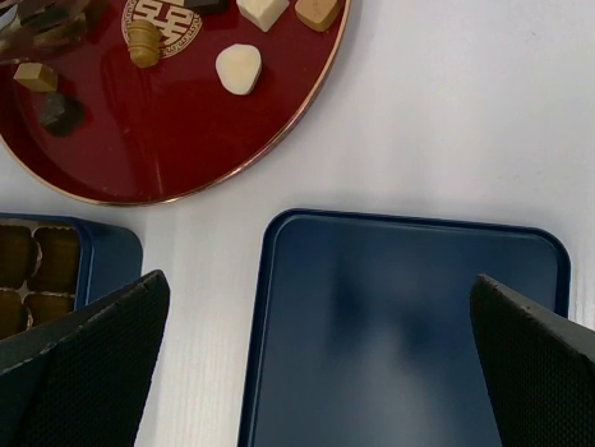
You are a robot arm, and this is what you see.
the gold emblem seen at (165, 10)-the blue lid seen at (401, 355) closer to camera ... blue lid
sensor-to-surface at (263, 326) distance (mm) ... 329
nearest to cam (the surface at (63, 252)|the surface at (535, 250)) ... surface at (535, 250)
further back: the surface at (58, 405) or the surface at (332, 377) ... surface at (332, 377)
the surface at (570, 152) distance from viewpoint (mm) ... 291
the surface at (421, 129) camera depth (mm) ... 318
